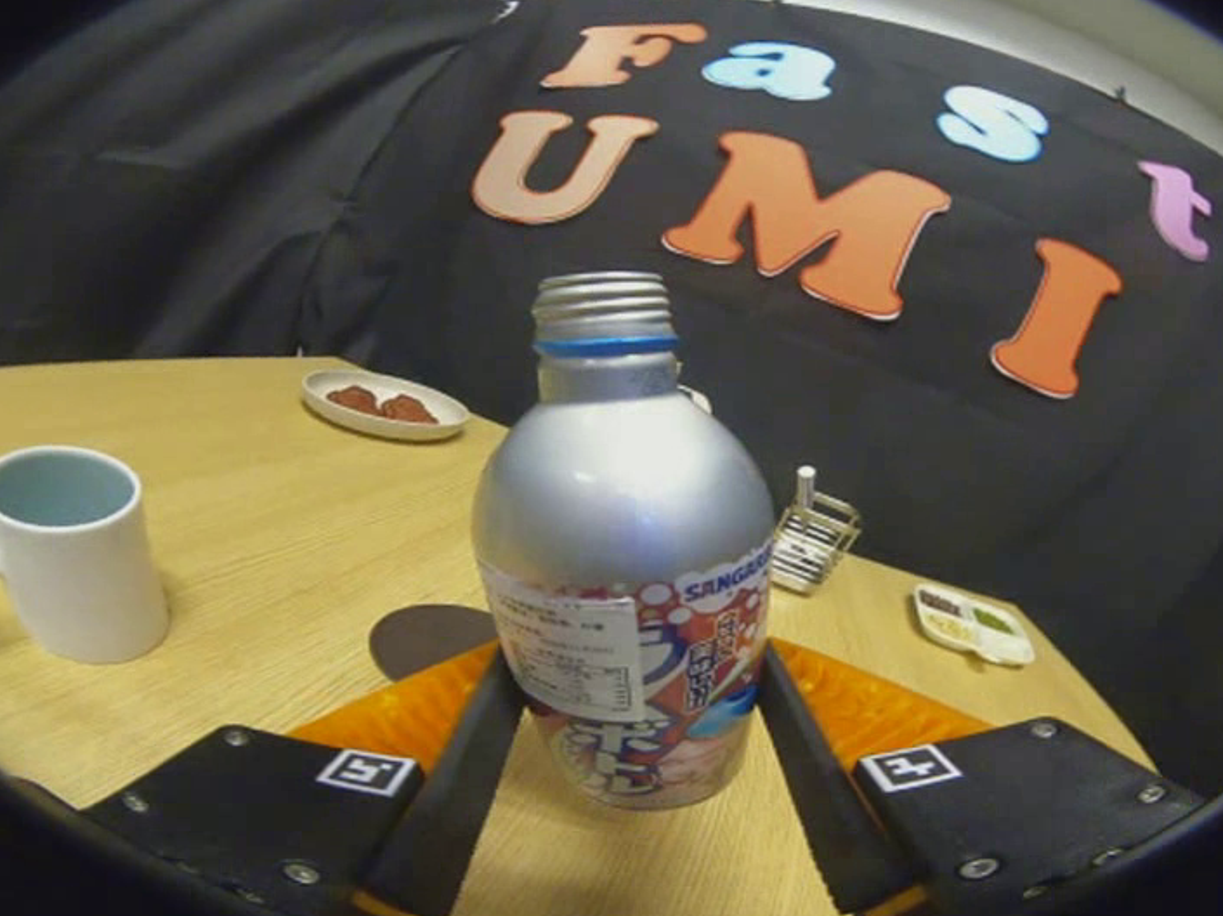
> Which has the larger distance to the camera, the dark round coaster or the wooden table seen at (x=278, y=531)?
the wooden table
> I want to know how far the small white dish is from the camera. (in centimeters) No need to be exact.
55 centimeters
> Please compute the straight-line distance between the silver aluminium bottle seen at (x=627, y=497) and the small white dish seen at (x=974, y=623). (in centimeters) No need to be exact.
65 centimeters
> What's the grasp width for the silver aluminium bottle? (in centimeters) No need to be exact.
6 centimeters
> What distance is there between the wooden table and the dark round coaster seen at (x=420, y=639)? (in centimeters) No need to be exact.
14 centimeters
